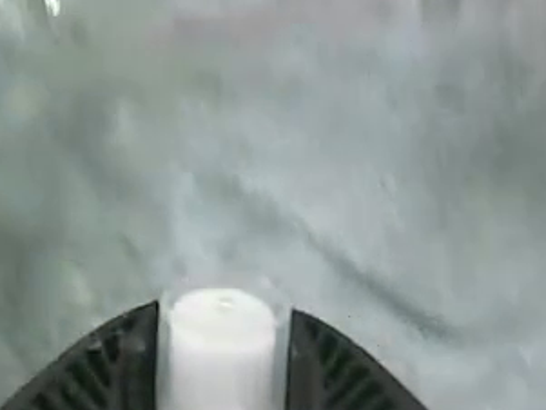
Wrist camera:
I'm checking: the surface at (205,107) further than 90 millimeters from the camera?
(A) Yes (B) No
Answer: A
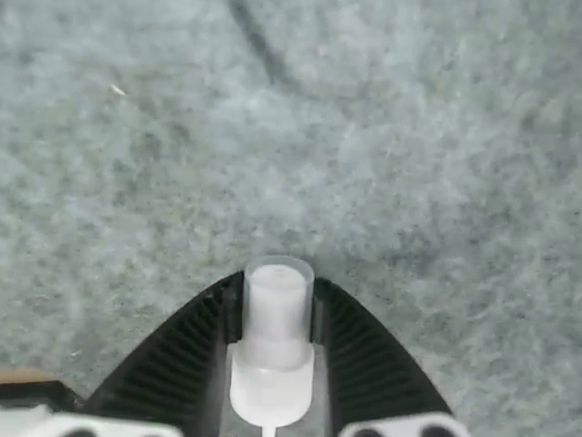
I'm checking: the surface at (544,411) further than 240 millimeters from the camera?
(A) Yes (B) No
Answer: B
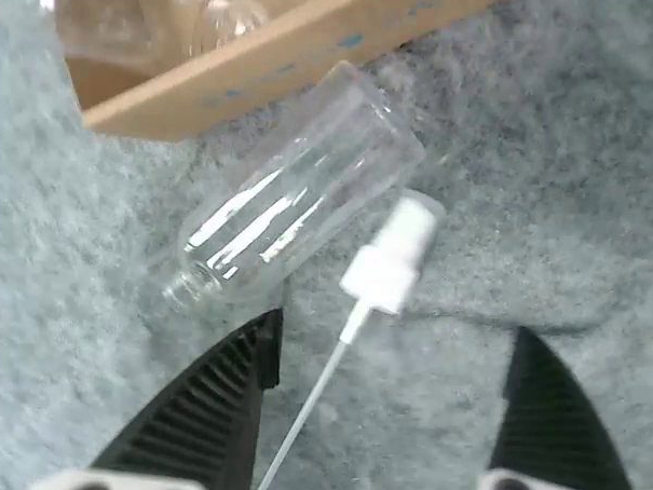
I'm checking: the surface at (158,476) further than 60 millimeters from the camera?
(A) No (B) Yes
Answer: B
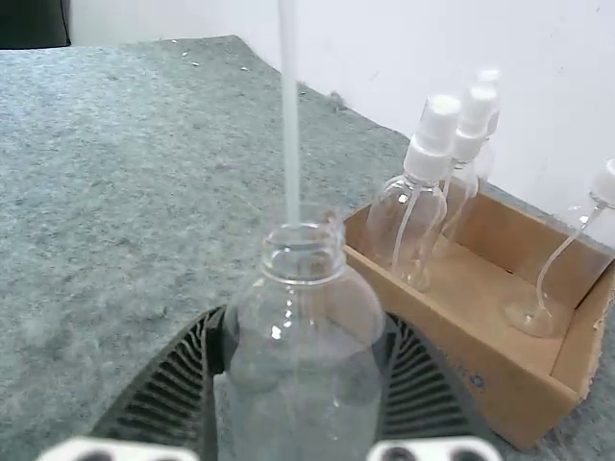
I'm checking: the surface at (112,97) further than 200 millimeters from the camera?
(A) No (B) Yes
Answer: B
